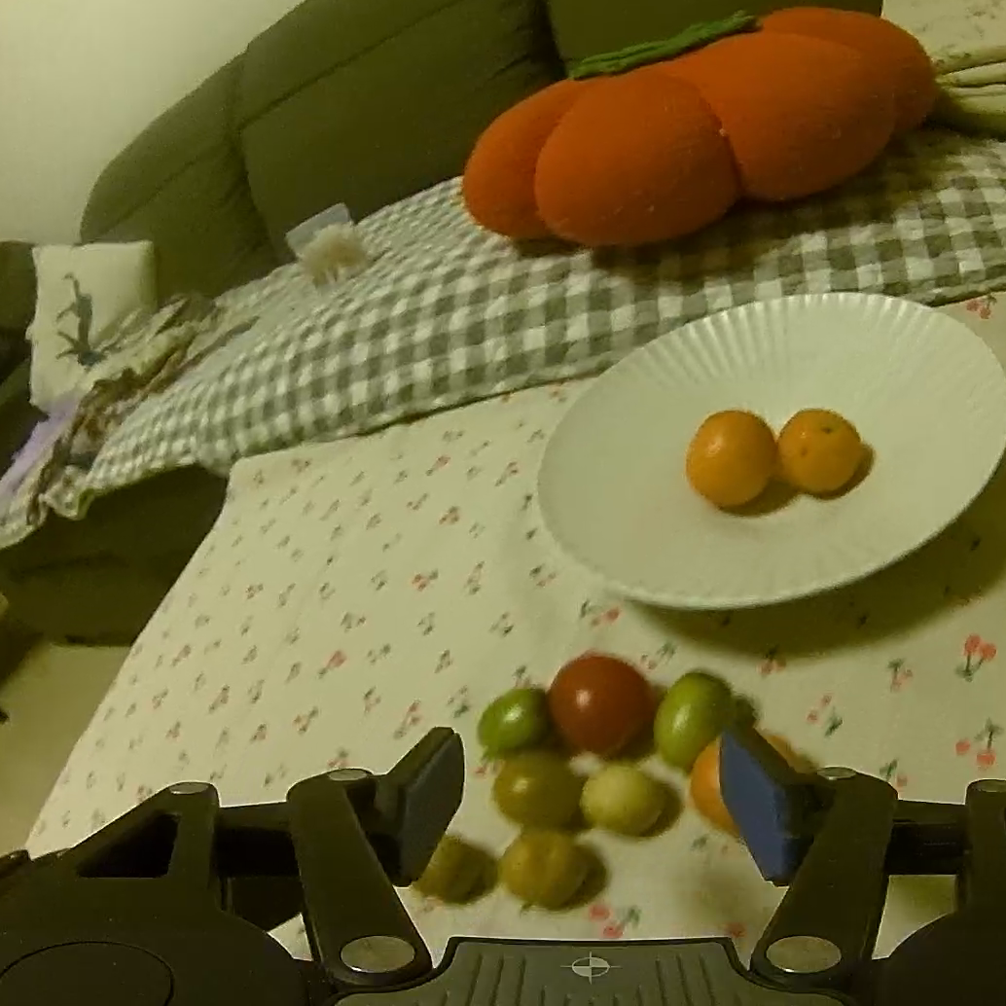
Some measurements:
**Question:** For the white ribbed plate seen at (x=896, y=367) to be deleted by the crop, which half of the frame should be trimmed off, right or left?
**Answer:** Right

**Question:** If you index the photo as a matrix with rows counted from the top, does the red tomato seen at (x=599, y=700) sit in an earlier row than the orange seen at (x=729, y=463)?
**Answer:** No

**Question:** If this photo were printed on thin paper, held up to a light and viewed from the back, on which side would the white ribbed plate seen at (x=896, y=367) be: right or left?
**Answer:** Left

